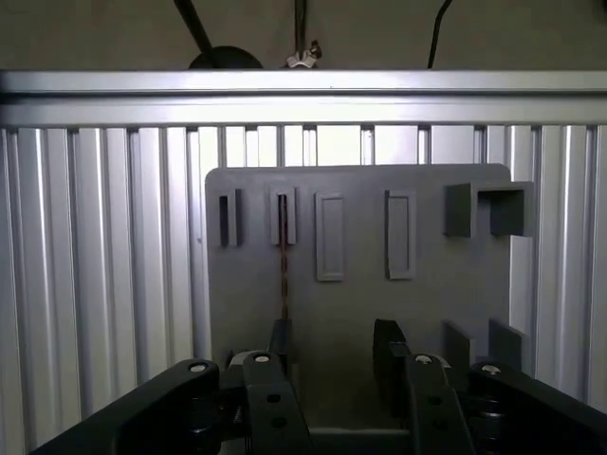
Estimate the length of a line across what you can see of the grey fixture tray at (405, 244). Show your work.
Real size ≈ 20.6 cm
Edge pixels: (211, 299), (508, 293)
Size in pixels = √((508 − 211)² + (299 − 293)²) = 297 px
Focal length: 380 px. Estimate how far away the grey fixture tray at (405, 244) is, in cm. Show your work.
Distance from the camera = focal length × real size ÷ size in pixels = 380 × 20.6 ÷ 297 = 26.4 cm
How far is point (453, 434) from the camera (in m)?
0.074
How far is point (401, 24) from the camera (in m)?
1.041
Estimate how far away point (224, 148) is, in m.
0.255
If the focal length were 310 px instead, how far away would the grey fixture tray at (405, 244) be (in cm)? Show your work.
Distance from the camera = focal length × real size ÷ size in pixels = 310 × 20.6 ÷ 297 = 21.5 cm
